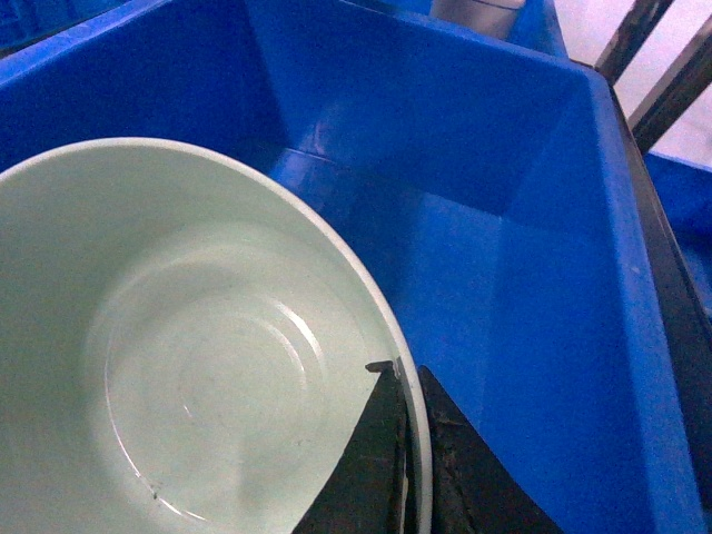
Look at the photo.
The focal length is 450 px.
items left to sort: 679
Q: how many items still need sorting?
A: there are 679 items left to sort.
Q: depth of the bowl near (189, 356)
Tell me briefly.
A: Roughly 12.7 cm from the viewpoint.
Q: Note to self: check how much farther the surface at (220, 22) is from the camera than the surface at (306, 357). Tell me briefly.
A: 26.5 cm, approximately.
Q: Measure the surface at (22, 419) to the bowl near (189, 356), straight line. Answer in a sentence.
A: That's roughly 4.5 cm.
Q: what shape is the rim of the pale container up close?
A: its rim is round.
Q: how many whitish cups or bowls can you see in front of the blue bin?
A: there's just one.
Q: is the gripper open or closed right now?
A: closed on the rim
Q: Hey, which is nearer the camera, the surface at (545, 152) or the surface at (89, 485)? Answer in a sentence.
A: The surface at (89, 485) is closer to the camera.
